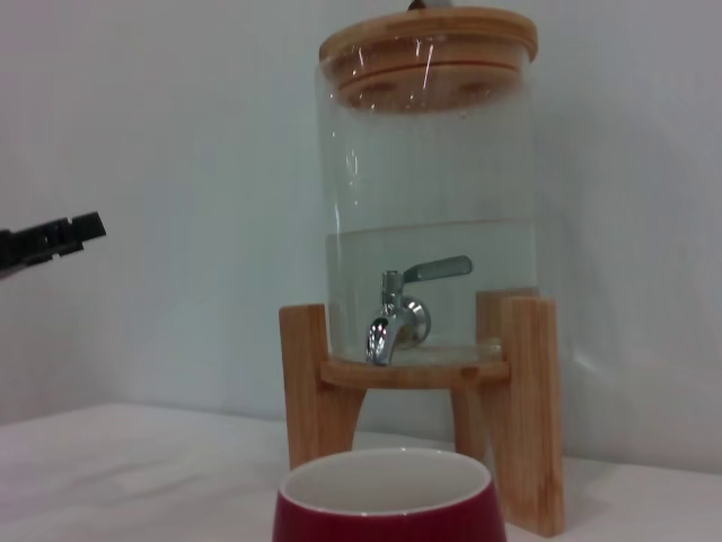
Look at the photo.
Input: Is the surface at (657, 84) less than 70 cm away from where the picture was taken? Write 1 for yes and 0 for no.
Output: 1
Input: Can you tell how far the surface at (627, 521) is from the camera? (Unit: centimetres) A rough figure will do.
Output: Somewhere near 42 cm.
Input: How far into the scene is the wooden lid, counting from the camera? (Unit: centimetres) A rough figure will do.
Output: Around 42 cm.
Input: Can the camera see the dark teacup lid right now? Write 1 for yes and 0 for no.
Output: 0
